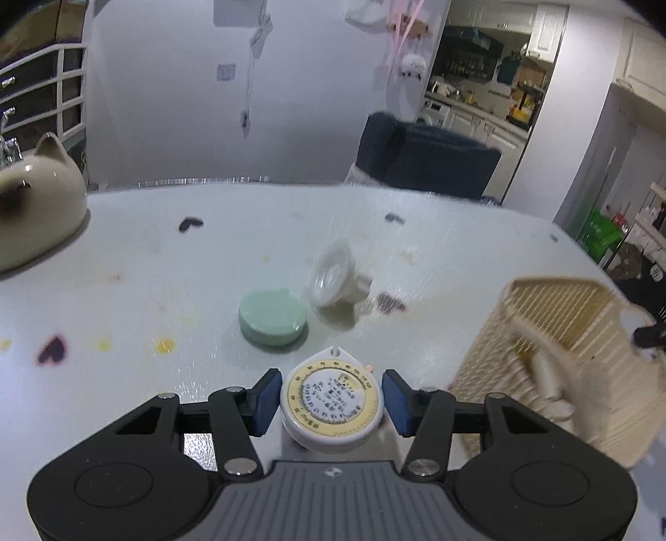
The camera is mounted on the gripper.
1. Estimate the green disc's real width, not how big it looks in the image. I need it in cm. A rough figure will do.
5
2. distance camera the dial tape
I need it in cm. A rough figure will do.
13
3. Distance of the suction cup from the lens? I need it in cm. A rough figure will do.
24
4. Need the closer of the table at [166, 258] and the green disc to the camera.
green disc
